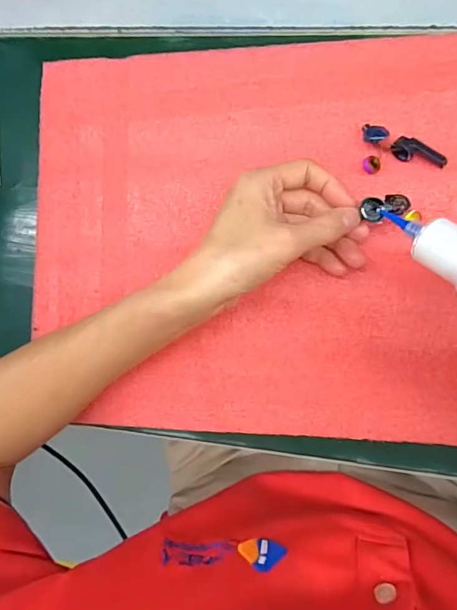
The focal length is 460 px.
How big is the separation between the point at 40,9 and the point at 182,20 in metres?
0.12

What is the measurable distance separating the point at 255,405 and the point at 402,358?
101mm

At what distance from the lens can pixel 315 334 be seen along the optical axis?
0.31 m

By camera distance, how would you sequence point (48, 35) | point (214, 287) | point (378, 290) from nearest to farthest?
point (214, 287)
point (378, 290)
point (48, 35)

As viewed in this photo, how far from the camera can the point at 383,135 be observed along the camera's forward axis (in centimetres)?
28.9

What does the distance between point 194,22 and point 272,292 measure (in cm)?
20.8

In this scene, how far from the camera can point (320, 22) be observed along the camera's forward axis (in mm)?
312

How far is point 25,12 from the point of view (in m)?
0.35

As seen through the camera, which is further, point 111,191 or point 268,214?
point 111,191

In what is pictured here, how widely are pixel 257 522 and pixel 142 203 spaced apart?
227 mm

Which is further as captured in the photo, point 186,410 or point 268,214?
point 186,410

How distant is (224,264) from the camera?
250 mm

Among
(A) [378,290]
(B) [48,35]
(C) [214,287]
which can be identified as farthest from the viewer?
(B) [48,35]

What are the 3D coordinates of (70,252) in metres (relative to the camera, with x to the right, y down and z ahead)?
(-0.117, -0.040, 0.339)

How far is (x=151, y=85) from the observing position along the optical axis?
1.055 feet

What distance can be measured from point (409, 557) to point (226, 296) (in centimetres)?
18.7

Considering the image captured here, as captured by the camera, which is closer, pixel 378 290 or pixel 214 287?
pixel 214 287

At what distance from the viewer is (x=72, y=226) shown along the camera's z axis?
0.34m

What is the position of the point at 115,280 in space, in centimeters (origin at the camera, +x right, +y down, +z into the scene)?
(-8.2, -1.8, 33.4)

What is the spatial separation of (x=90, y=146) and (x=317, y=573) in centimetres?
31.1

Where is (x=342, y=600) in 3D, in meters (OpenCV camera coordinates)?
(0.059, 0.152, 0.252)

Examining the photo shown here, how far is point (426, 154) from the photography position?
288mm

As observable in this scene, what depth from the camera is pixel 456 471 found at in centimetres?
31.2
